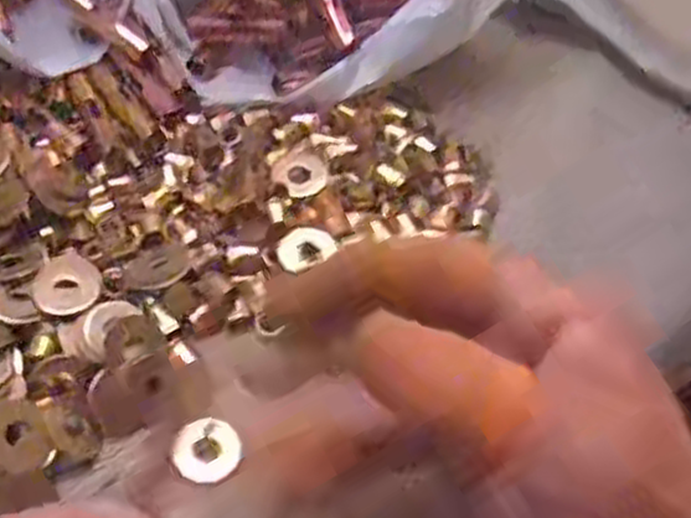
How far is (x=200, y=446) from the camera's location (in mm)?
281

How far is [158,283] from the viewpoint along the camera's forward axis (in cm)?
30.6

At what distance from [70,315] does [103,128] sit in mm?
85

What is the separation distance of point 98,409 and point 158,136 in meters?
0.11

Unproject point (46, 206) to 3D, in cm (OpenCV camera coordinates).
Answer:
(-10.6, -1.9, 31.5)

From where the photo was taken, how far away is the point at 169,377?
11.46 inches

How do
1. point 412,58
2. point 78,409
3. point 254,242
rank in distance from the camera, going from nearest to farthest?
point 78,409 < point 254,242 < point 412,58

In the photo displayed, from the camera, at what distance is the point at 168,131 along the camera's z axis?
345 millimetres

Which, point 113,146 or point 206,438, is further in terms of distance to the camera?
point 113,146

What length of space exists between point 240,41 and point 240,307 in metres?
0.12

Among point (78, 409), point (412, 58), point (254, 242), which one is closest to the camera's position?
point (78, 409)

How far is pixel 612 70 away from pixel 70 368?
239mm

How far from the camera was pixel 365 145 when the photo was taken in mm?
348

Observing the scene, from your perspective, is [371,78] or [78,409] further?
[371,78]

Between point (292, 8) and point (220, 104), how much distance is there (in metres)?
0.05

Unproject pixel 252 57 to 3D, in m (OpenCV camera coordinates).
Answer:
(-0.037, -0.080, 0.360)

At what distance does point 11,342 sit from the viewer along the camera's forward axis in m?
0.28

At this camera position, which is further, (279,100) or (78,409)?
(279,100)

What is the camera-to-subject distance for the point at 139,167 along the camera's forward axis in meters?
0.34

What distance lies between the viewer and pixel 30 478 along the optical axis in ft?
0.86

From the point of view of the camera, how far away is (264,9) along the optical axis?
1.183ft

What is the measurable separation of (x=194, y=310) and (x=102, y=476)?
0.206 ft

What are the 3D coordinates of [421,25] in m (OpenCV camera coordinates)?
(0.028, -0.087, 0.340)
